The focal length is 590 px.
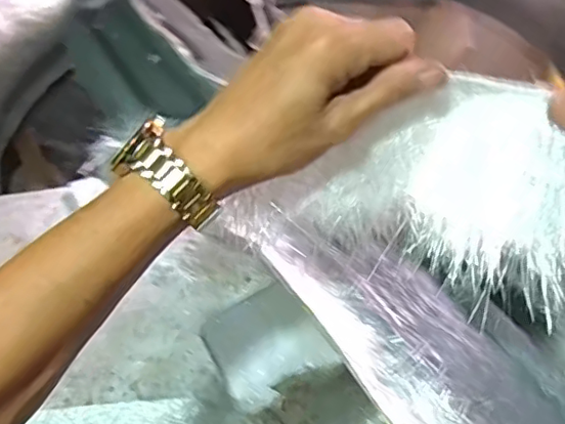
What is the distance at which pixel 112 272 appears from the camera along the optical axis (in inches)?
11.73

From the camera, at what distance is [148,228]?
298 millimetres

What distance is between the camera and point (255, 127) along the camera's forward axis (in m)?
0.30

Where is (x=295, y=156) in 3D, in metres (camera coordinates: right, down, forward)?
(0.007, -0.028, 0.306)

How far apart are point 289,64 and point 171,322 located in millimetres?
571

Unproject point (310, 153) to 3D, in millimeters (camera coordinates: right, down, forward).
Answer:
(15, -29, 308)

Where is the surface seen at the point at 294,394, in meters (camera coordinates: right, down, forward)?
(0.010, 0.159, 0.499)

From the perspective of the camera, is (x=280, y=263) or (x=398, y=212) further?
(x=280, y=263)

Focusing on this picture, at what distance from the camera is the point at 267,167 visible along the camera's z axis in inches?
12.00

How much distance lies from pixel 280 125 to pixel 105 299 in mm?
126

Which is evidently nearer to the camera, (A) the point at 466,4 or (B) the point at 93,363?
(B) the point at 93,363

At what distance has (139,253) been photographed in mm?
301

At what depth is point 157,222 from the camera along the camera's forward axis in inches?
11.75

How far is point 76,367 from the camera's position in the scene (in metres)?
0.78

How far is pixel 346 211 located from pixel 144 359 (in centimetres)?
51.0

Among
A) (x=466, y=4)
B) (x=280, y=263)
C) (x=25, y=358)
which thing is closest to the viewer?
(x=25, y=358)

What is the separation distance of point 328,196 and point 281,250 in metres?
0.13

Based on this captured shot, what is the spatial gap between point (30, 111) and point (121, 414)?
1.02 metres

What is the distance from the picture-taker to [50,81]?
58.99 inches

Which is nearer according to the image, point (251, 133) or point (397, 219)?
point (251, 133)

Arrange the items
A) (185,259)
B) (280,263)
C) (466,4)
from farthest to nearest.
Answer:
(466,4)
(185,259)
(280,263)

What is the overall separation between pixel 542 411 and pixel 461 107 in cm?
25.7

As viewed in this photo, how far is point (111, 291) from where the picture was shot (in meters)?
0.30
